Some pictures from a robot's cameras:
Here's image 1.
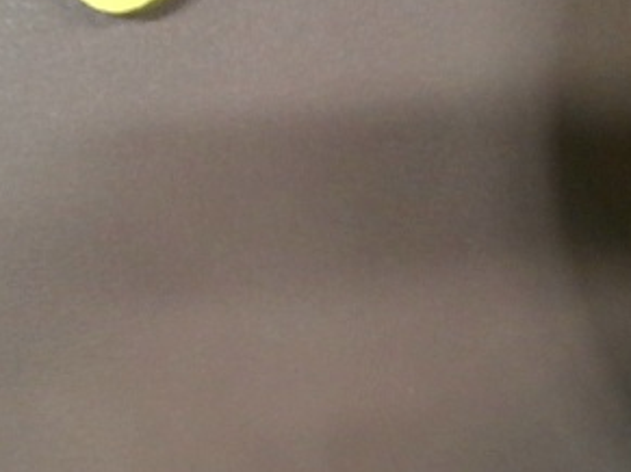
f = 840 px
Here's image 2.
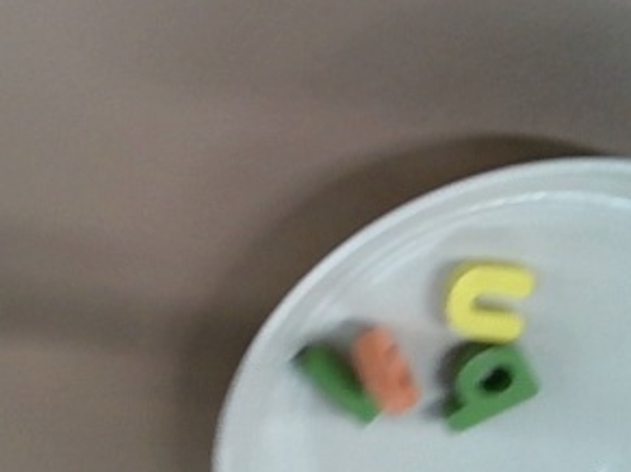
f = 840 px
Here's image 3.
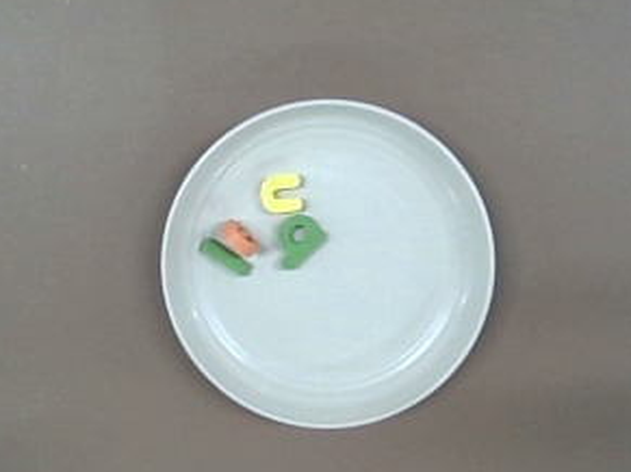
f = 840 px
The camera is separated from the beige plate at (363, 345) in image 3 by 52 cm.
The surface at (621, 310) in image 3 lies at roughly 52 cm from the camera.
